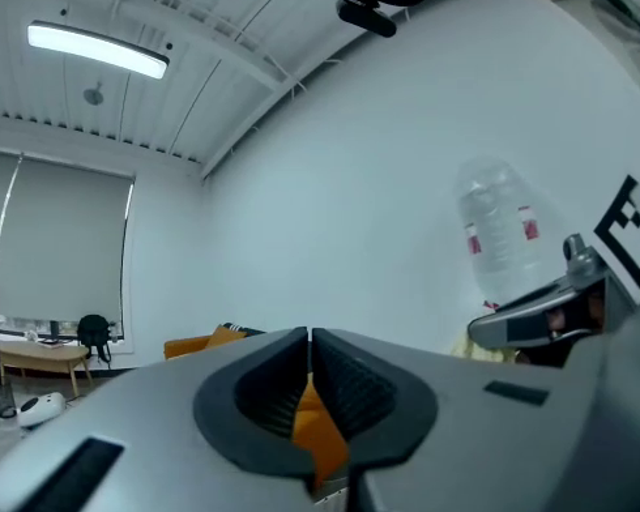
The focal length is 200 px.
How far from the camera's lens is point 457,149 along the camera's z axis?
0.774m

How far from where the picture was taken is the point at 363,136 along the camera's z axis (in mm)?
1111

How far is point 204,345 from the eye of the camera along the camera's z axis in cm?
183.7

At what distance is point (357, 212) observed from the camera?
1143 mm

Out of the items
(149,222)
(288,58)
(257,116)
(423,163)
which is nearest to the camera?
(423,163)

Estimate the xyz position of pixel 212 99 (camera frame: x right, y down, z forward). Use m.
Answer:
(-1.169, -1.676, 1.559)

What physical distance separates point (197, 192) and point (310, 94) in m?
2.296

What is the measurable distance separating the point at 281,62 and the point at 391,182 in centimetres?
159.7

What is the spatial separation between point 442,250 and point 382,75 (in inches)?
48.49

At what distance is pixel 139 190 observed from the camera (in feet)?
6.635

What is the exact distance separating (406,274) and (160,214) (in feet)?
9.976

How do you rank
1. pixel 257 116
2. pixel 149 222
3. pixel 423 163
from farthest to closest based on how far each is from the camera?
pixel 149 222 > pixel 257 116 > pixel 423 163

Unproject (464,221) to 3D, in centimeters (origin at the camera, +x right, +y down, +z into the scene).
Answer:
(53.0, -11.3, 63.0)

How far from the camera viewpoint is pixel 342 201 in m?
1.209

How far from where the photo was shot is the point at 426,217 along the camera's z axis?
0.889 m

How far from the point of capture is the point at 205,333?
8.221 feet

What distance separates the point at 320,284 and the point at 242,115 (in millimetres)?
2142

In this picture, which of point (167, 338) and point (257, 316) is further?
point (167, 338)

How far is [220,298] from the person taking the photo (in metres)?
2.267

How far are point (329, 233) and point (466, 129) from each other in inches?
38.34

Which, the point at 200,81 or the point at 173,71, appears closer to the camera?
the point at 173,71

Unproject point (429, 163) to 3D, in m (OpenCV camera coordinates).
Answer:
(0.564, -0.455, 0.870)
